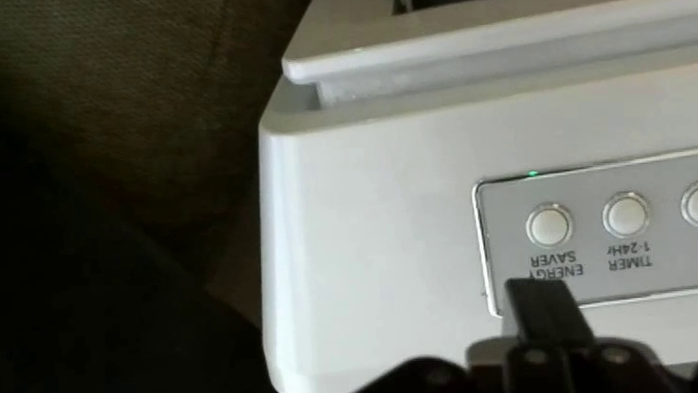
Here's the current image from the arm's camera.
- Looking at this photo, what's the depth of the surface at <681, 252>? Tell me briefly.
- The range from the camera to the surface at <681, 252> is 225 mm.
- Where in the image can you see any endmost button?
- <549, 224>
